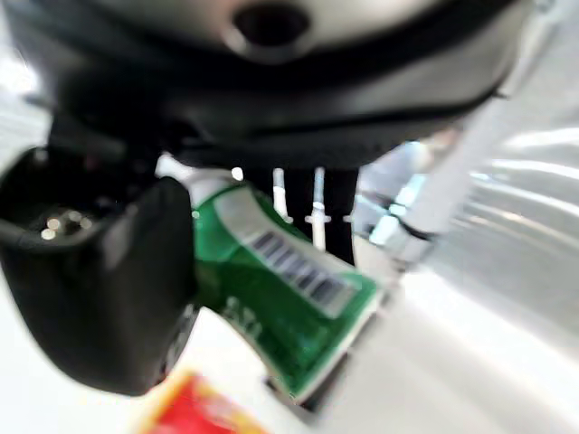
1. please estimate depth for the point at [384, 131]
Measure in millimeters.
around 63mm
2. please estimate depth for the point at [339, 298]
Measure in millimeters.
around 75mm
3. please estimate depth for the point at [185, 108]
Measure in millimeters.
around 62mm
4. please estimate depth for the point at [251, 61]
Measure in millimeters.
around 56mm
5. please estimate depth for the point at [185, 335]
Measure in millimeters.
around 90mm
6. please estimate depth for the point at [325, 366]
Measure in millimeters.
around 67mm
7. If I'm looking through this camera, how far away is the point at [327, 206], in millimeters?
around 123mm
